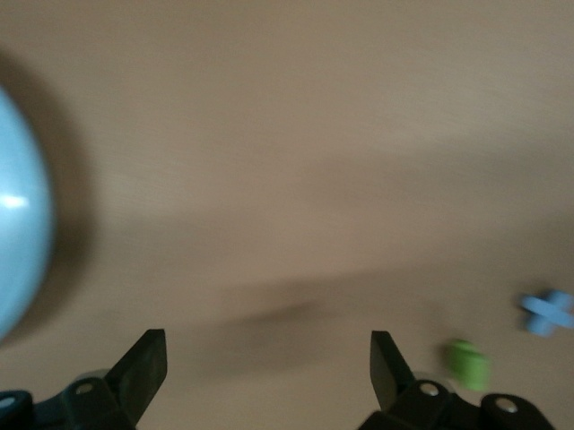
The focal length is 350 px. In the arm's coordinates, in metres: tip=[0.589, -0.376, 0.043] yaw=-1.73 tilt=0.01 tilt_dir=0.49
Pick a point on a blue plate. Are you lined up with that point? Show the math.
Blue plate: at (27, 210)
Spot straight below the gripper: (273, 315)
Offset right in the picture ≈ -0.129 m
Offset up in the picture ≈ 0.067 m
Picture right, in the arm's axes = (cos(yaw), sin(yaw)) = (cos(-1.73), sin(-1.73)) = (-0.159, -0.987)
Picture up, in the arm's axes = (-sin(yaw), cos(yaw)) = (0.987, -0.159)
Move = offset right × picture right + offset up × picture up = -0.129 × (-0.159, -0.987) + 0.067 × (0.987, -0.159) = (0.087, 0.117) m
Target = tip + move = (0.589, -0.376) + (0.087, 0.117) = (0.676, -0.259) m
Distance to move = √(0.087² + 0.117²) = 0.146 m
Lined up (within 0.02 m)? 0.146 ≥ 0.02, so no
